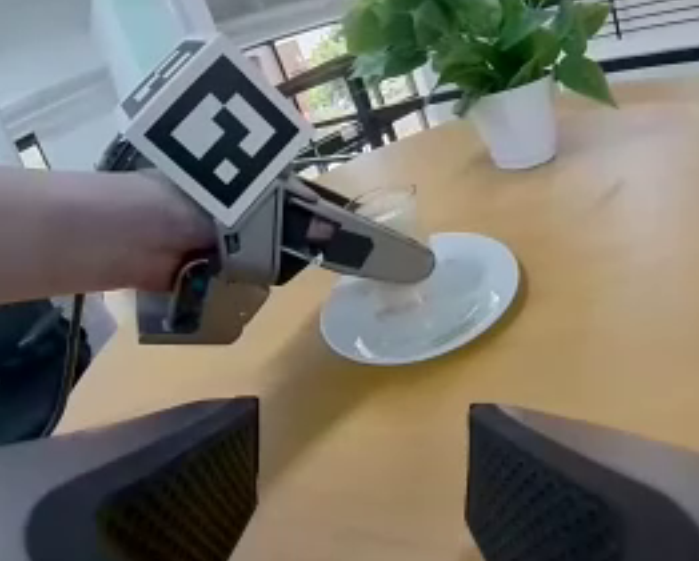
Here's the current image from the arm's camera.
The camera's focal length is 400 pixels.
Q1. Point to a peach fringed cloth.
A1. no peach fringed cloth in this image

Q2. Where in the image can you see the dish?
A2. column 441, row 308

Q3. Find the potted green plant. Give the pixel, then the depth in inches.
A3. column 481, row 25, 13.9 inches

